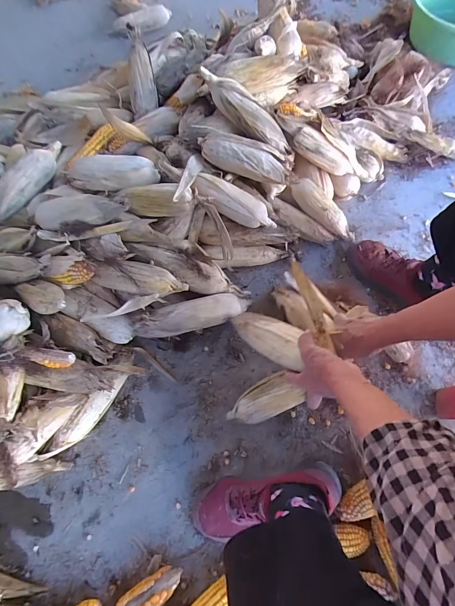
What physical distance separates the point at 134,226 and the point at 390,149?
693 millimetres

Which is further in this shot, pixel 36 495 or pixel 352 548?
pixel 36 495

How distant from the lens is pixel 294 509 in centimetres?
46.0

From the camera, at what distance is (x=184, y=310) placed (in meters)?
0.636

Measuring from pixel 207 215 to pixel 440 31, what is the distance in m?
0.910

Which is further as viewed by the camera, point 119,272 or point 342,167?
point 342,167

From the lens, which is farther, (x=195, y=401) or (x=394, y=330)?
(x=195, y=401)

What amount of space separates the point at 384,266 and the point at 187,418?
20.00 inches

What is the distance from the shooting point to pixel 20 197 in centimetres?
66.1

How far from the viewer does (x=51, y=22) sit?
115.9 centimetres

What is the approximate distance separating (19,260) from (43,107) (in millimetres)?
453

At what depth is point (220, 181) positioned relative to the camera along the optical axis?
64.8cm

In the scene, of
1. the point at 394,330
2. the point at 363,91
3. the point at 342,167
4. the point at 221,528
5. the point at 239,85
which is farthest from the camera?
the point at 363,91

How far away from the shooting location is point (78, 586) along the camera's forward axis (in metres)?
0.560

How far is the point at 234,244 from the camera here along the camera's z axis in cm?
72.1

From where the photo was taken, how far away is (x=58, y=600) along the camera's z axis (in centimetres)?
55.5

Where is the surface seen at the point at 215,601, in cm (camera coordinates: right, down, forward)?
(-1.9, 45.8, 50.5)

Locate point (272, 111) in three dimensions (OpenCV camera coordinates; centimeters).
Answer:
(9.7, -41.3, 70.8)

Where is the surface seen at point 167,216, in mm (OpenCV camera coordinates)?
(-118, -171, 649)

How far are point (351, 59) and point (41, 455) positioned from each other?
1228 millimetres

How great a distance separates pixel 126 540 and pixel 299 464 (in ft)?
1.109

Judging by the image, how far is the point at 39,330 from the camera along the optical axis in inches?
23.29

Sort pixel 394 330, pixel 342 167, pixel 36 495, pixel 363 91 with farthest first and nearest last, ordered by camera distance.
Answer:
pixel 363 91, pixel 342 167, pixel 36 495, pixel 394 330
